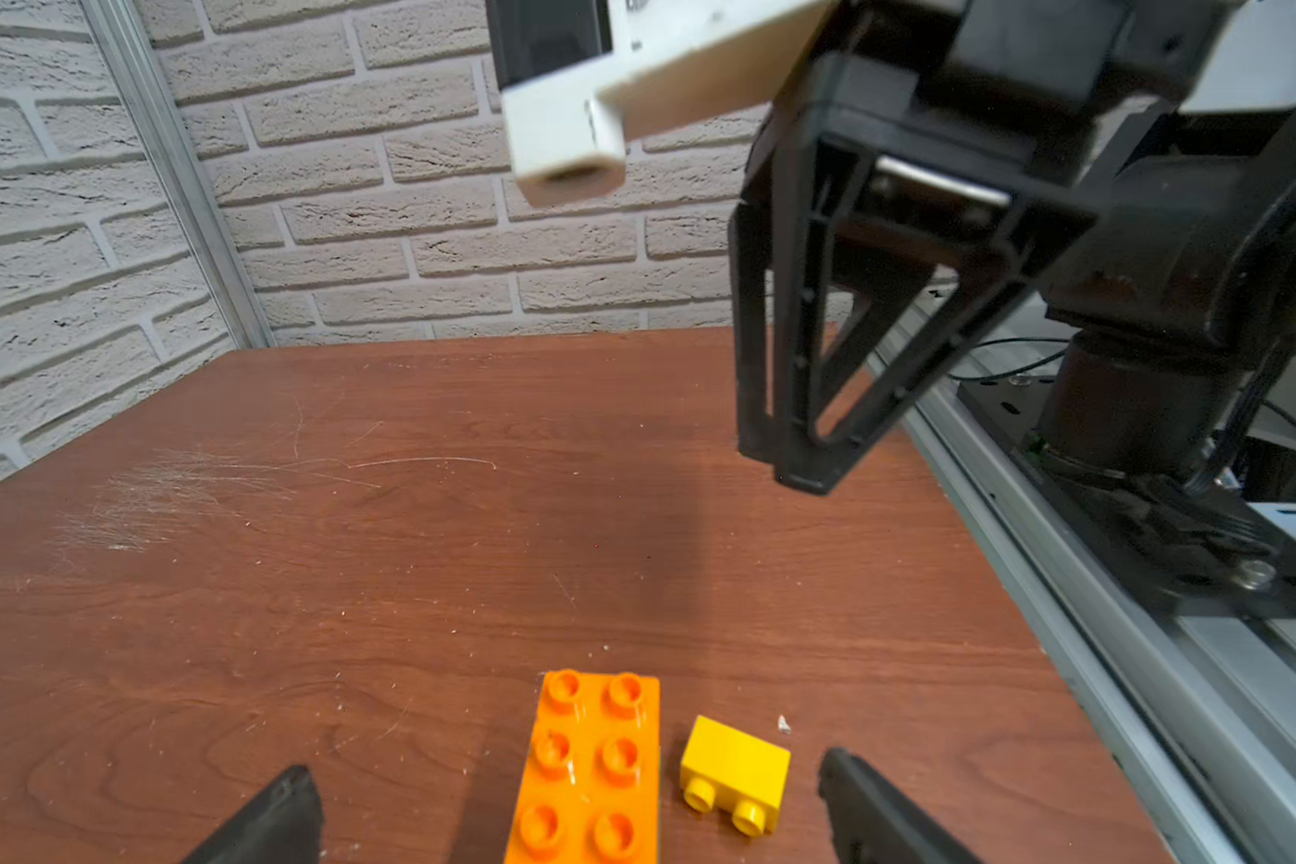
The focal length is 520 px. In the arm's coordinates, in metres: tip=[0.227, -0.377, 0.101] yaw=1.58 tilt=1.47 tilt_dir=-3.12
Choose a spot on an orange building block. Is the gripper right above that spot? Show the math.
Orange building block: at (581, 849)
Spot straight below the gripper: (593, 843)
Gap right in the image: about -0.002 m
Gap up in the image: about 0.000 m
Image right, in the arm's axes = (cos(yaw), sin(yaw)) = (cos(1.58), sin(1.58)) = (-0.009, 1.000)
Image up, in the arm's axes = (-sin(yaw), cos(yaw)) = (-1.000, -0.009)
Move = gap right * image right + gap up * image up = -0.002 * (-0.009, 1.000) + 0.000 * (-1.000, -0.009) = (0.000, -0.002) m
New position = tip + move = (0.227, -0.377) + (0.000, -0.002) = (0.227, -0.379) m
Length of the move = sqrt(0.000^2 + (-0.002)^2) = 0.002 m
Lined up (within 0.02 m)? 0.002 < 0.02, so yes
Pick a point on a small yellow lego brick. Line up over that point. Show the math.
Small yellow lego brick: at (736, 768)
Spot straight below the gripper: (593, 843)
Gap right in the image: about 0.041 m
Gap up in the image: about 0.042 m
Image right, in the arm's axes = (cos(yaw), sin(yaw)) = (cos(1.58), sin(1.58)) = (-0.009, 1.000)
Image up, in the arm's axes = (-sin(yaw), cos(yaw)) = (-1.000, -0.009)
Move = gap right * image right + gap up * image up = 0.041 * (-0.009, 1.000) + 0.042 * (-1.000, -0.009) = (-0.042, 0.041) m
New position = tip + move = (0.227, -0.377) + (-0.042, 0.041) = (0.185, -0.336) m
Length of the move = sqrt((-0.042)^2 + 0.041^2) = 0.059 m
Lined up before the move (within 0.02 m)? 0.059 >= 0.02, so no
